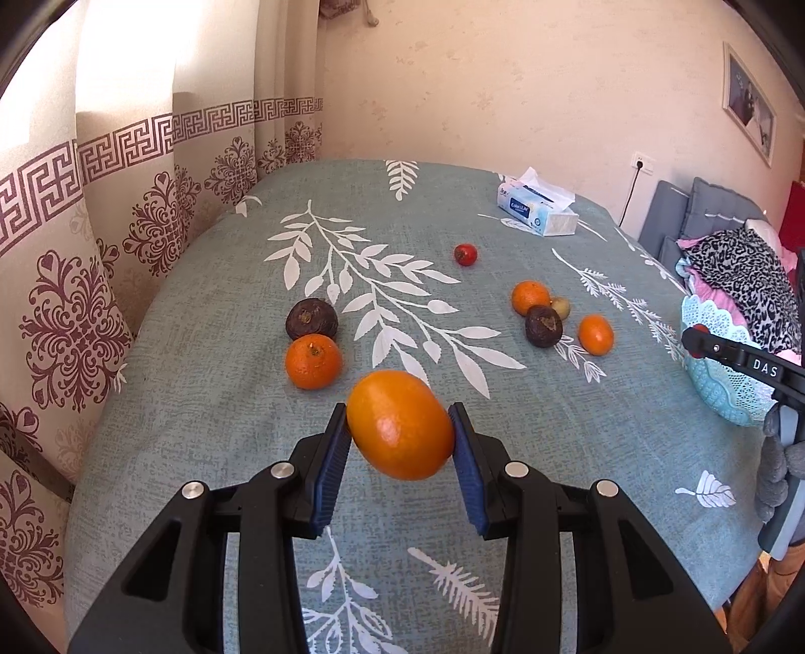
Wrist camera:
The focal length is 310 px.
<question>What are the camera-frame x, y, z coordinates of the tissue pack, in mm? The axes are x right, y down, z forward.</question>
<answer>(212, -198, 433)</answer>
